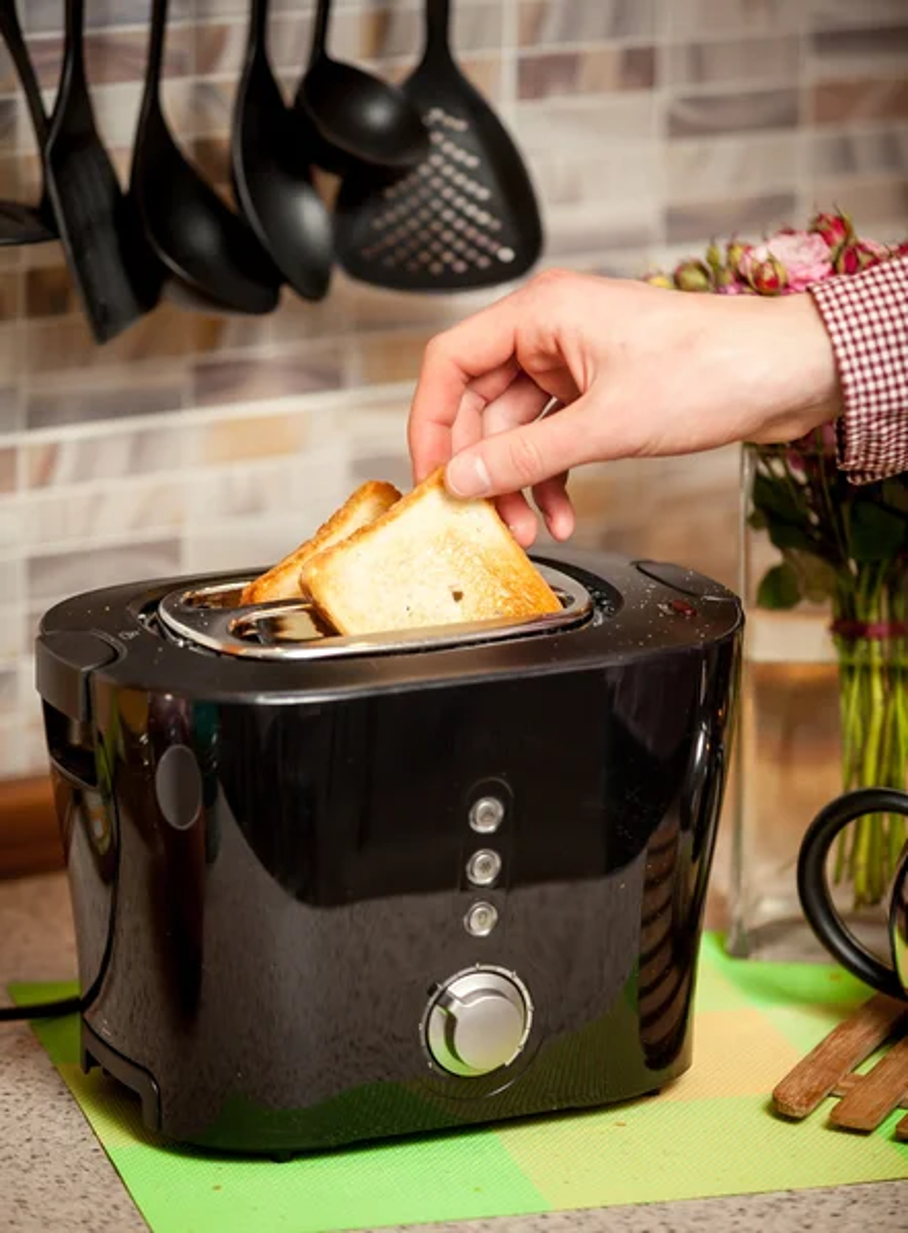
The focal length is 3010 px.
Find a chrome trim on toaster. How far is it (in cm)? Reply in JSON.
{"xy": [266, 619], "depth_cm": 121.6}
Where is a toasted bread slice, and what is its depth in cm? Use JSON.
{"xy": [426, 568], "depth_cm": 122.3}
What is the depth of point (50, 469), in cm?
148.0
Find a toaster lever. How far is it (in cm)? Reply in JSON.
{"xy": [70, 670], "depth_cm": 116.8}
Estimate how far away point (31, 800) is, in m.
1.500
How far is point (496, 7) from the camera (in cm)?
153.8
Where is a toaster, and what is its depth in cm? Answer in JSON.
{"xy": [389, 851], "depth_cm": 116.6}
